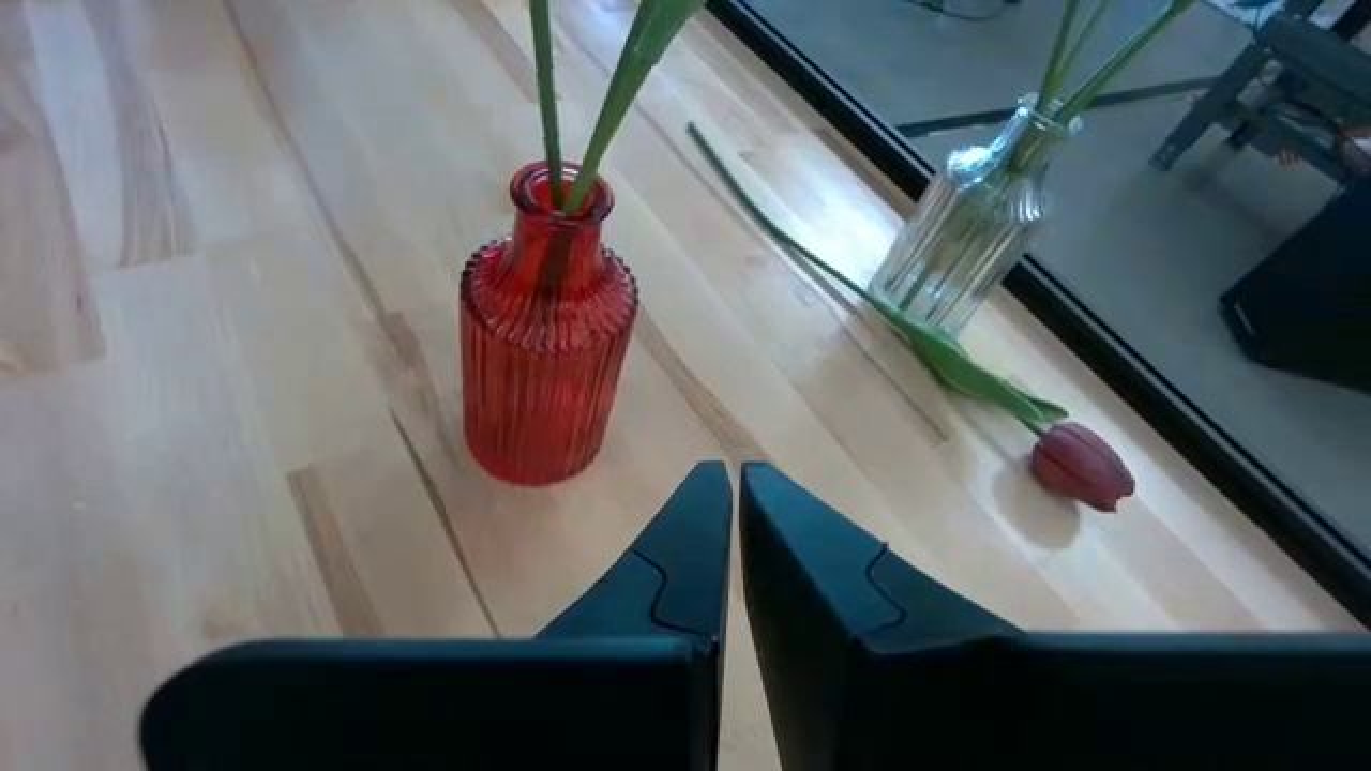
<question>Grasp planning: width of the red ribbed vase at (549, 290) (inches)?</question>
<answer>2.2 inches</answer>
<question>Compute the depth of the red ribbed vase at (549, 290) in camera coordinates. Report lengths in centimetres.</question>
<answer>21.5 centimetres</answer>
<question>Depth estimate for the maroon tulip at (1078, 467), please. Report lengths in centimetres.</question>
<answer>32.1 centimetres</answer>
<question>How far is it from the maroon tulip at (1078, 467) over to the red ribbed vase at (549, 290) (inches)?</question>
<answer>10.2 inches</answer>
